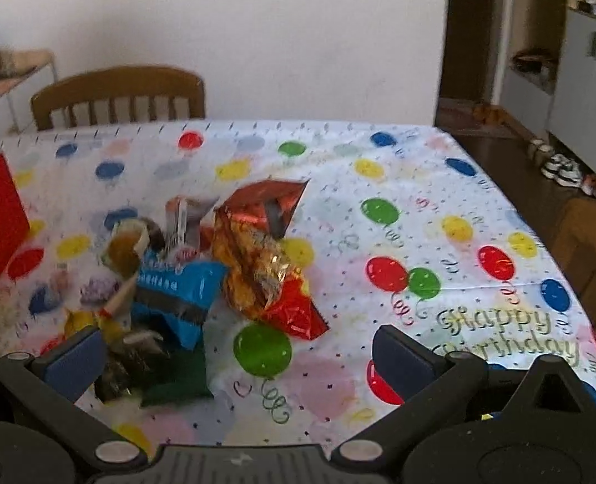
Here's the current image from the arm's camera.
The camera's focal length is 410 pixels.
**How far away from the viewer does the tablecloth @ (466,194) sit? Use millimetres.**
497 millimetres

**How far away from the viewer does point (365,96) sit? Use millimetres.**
1269 millimetres

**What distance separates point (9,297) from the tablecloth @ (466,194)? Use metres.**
0.534 metres

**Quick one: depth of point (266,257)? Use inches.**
11.7 inches

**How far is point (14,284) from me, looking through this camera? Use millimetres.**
344 millimetres

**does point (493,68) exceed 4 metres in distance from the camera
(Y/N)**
N

